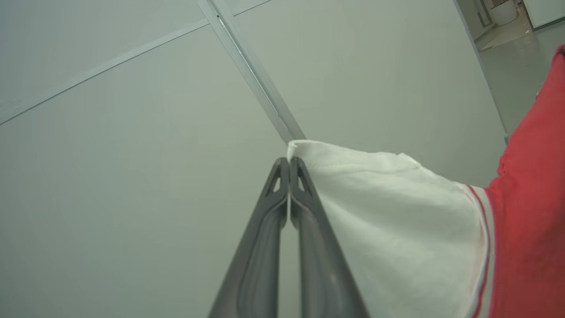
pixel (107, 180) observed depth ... 483 mm
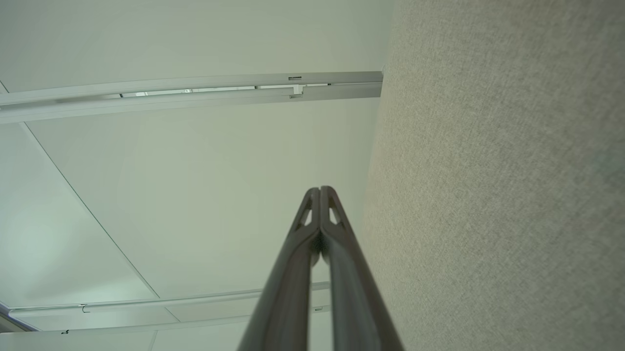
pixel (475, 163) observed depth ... 170 mm
